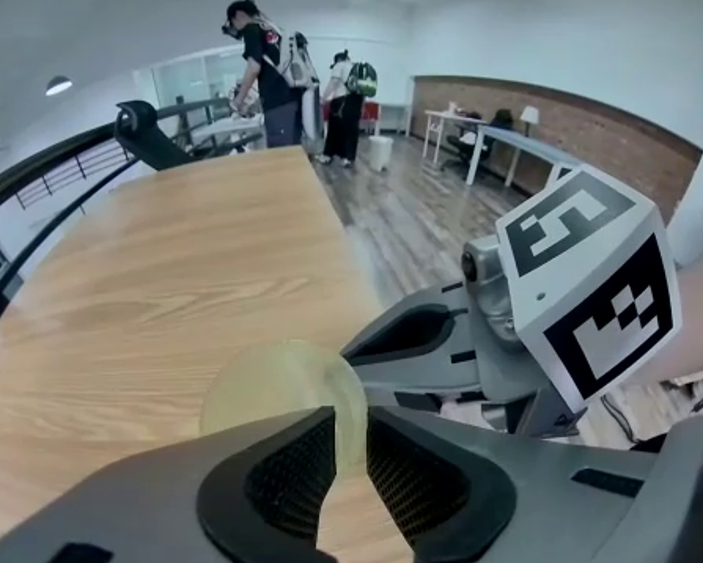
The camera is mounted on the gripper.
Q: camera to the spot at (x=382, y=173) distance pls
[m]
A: ~3.016m
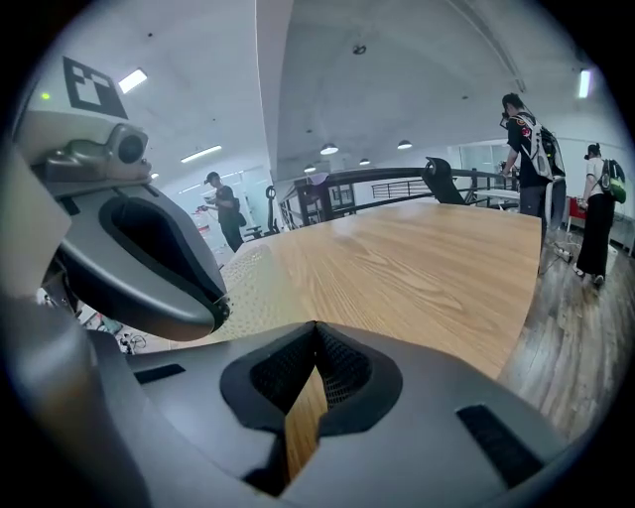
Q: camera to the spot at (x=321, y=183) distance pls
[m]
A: ~0.825m
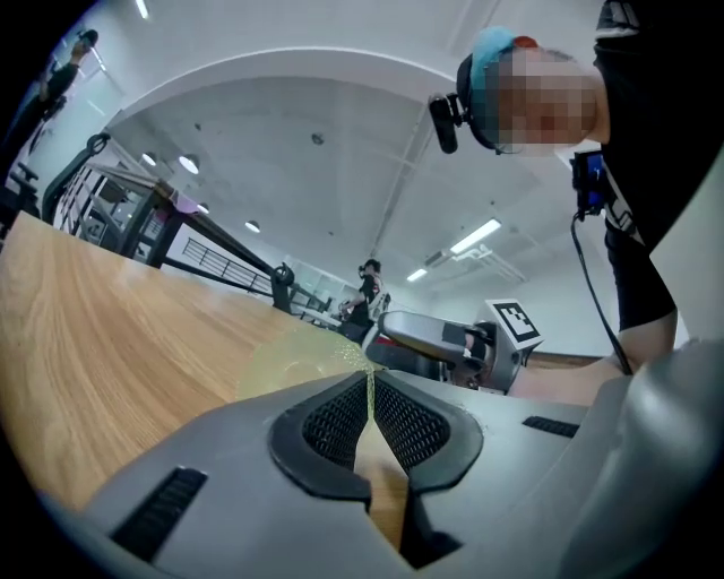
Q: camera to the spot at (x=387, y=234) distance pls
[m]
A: ~4.604m
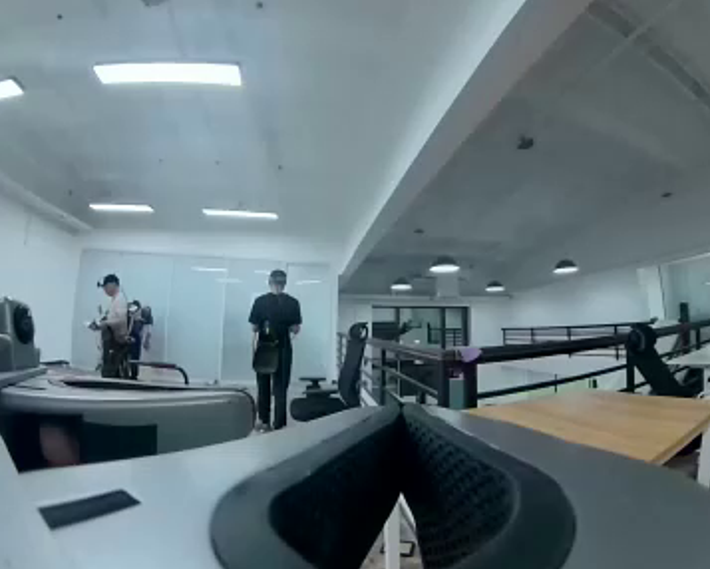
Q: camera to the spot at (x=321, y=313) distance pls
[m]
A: ~6.040m
